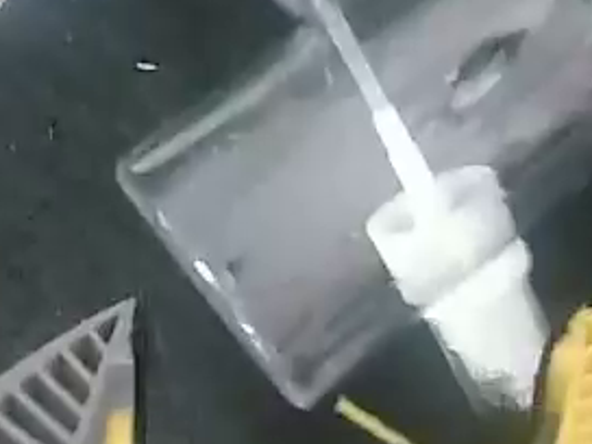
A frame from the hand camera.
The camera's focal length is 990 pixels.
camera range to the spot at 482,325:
17.5 centimetres.
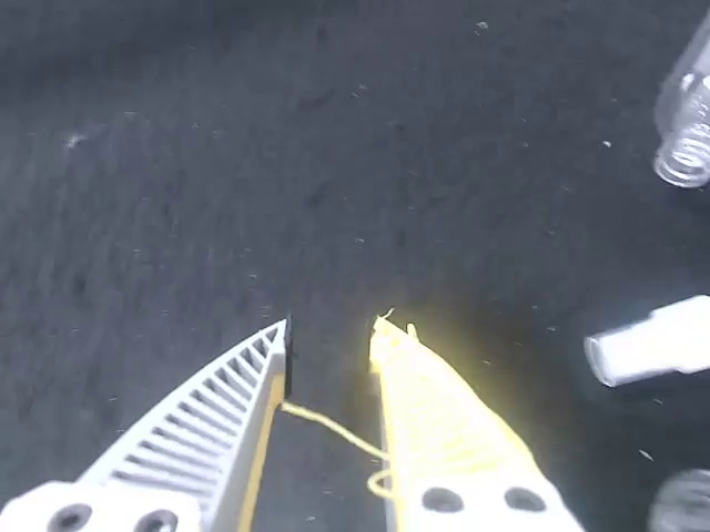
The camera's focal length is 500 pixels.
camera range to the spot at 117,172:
25.5 centimetres.
